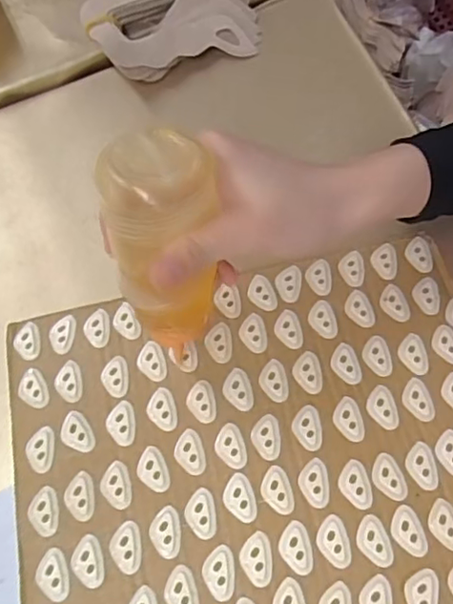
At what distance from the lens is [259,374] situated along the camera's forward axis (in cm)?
35.3

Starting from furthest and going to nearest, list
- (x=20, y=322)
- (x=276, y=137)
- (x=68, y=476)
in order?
(x=276, y=137) > (x=20, y=322) > (x=68, y=476)

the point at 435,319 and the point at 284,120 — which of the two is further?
the point at 284,120

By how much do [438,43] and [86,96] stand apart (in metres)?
0.544

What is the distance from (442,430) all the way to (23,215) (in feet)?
1.012

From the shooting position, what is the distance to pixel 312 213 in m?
0.286

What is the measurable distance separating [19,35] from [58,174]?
122mm

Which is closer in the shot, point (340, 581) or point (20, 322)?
point (340, 581)

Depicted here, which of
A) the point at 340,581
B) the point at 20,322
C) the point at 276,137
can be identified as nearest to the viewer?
the point at 340,581

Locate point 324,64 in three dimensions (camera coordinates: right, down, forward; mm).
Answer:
(76, -182, 439)

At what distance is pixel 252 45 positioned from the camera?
1.430 ft

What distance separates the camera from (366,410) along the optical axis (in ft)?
1.118

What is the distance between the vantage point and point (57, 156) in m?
0.419

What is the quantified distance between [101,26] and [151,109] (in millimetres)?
67

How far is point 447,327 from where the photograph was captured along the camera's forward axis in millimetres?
359

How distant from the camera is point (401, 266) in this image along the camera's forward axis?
0.379 m

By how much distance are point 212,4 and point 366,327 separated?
0.264 meters

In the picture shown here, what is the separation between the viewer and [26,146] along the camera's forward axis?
421mm

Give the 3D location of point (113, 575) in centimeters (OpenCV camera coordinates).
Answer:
(-5.9, 14.5, 31.0)

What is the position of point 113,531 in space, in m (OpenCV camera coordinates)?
(-0.062, 0.125, 0.319)

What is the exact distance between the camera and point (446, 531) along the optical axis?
308 mm

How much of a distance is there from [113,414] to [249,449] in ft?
0.273

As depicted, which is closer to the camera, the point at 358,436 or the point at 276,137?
the point at 358,436
